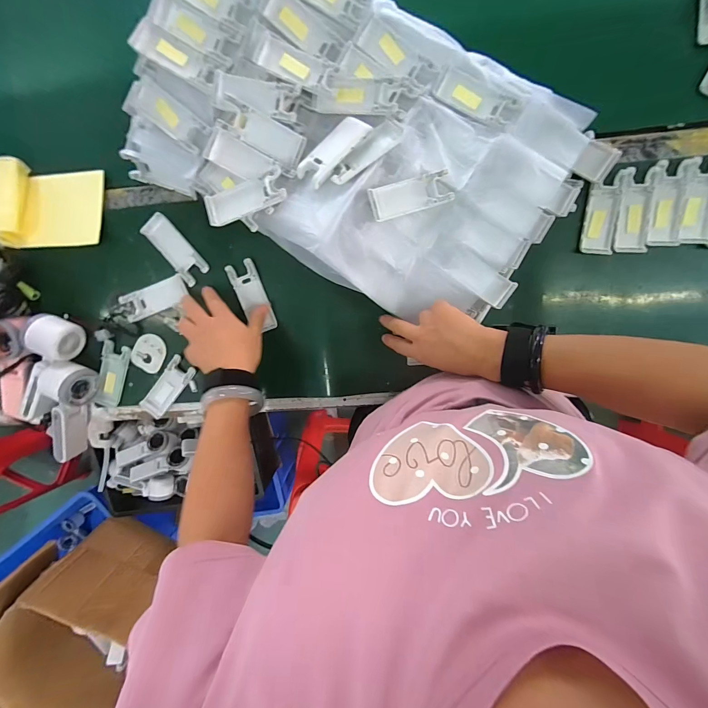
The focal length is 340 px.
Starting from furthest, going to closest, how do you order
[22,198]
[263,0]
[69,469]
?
[69,469] → [22,198] → [263,0]

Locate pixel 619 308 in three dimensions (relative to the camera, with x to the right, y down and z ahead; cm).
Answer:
(34.9, -6.0, 44.5)

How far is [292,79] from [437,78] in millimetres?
178

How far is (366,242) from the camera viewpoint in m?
0.425

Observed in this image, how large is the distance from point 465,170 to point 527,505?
392mm

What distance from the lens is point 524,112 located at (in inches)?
16.36

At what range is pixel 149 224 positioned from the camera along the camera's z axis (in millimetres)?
488

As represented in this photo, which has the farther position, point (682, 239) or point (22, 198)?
point (22, 198)

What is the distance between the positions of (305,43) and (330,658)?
1.933ft

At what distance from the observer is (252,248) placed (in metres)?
0.493

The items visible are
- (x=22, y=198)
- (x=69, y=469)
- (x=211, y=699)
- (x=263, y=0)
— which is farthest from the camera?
(x=69, y=469)

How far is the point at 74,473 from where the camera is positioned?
1.420m

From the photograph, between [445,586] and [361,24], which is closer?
[445,586]

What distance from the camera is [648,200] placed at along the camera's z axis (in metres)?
0.456

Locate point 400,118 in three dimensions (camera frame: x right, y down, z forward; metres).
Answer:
(0.057, -0.293, 0.421)

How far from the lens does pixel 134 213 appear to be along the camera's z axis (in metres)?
0.495

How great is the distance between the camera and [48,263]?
52.1 centimetres

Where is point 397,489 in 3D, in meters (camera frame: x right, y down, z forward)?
(0.028, 0.086, 0.215)

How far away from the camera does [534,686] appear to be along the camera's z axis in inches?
5.26

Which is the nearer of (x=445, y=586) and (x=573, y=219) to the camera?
(x=445, y=586)

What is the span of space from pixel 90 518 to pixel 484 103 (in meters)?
2.064

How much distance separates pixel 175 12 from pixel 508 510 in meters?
0.623

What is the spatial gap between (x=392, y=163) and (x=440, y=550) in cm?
41.5
